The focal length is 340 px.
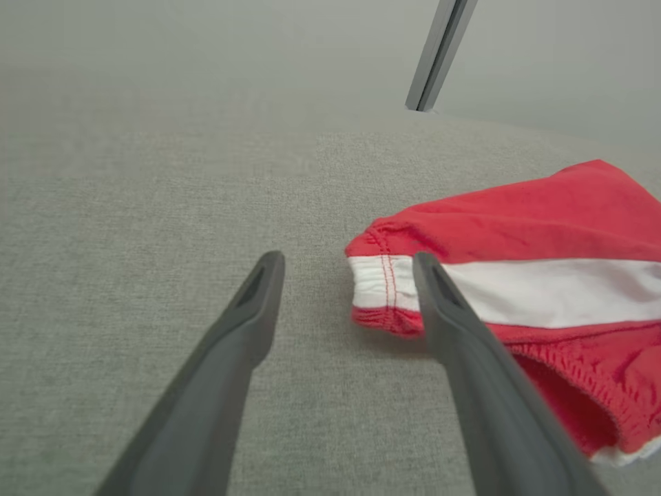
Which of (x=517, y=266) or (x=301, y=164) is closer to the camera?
(x=517, y=266)

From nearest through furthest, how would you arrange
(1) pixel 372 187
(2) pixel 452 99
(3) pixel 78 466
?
(3) pixel 78 466, (1) pixel 372 187, (2) pixel 452 99

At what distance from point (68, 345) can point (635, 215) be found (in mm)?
321

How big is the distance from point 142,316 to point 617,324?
23.9cm

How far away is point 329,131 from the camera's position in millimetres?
311

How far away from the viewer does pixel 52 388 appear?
0.493ft

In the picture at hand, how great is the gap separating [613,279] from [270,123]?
28.1 cm

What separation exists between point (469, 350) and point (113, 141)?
0.290m

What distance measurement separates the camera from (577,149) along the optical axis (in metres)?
0.386

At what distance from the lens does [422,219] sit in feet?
0.528

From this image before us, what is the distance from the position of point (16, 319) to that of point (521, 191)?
0.281 m

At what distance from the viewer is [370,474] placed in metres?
0.146

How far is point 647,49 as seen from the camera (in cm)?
58.5

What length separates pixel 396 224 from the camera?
158mm

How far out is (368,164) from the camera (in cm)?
28.2

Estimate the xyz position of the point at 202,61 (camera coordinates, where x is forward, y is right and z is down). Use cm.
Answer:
(60.2, -22.5, -33.2)

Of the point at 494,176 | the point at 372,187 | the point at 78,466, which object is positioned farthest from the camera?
the point at 494,176

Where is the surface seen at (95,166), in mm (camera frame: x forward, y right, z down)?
(239, -160, -56)

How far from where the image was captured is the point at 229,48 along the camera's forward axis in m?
0.586

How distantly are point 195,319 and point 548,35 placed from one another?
755 mm

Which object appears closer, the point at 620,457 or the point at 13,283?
the point at 620,457

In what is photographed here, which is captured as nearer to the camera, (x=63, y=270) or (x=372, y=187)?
(x=63, y=270)

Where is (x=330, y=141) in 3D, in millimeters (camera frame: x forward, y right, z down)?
(300, 1, -96)
